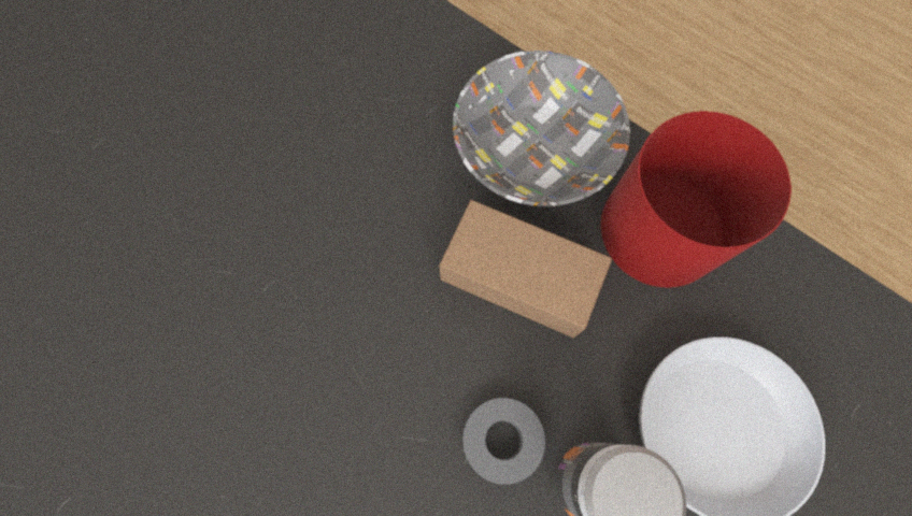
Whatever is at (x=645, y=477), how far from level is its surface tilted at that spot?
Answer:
0 degrees
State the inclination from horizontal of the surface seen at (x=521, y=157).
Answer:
0 degrees
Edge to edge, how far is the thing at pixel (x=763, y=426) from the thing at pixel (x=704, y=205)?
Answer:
2.2 in
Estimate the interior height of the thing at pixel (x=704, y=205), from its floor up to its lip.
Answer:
4.4 in
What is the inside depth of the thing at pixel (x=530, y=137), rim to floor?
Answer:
1.5 in
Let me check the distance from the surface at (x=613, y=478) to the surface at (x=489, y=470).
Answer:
5.0 in
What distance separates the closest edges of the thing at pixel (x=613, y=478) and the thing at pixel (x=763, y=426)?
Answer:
0.5 in
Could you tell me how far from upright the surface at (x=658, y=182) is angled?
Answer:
90 degrees
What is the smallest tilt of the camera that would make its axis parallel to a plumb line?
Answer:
18 degrees
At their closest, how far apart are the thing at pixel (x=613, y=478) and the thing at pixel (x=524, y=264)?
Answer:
3.6 in
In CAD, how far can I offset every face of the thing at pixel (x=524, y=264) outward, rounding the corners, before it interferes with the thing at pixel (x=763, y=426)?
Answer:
2.7 in
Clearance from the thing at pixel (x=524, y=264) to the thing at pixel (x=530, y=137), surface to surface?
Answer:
0.7 in
